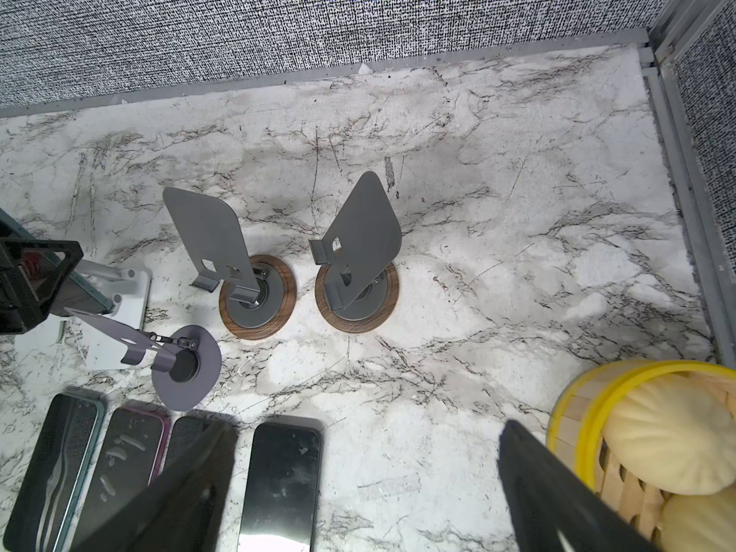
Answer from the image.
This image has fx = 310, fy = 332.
How far off is the spot at [372, 485] from whoever took this picture?
[A] 617 millimetres [B] 142 millimetres [C] 1284 millimetres [D] 296 millimetres
[D]
If I'm looking through this camera, how far away is the spot at [310, 385]?
[A] 235 millimetres [B] 329 millimetres
[B]
Say which is nearer to the lens: the spot at [270, 397] or the spot at [159, 58].
[A] the spot at [159, 58] [B] the spot at [270, 397]
[B]
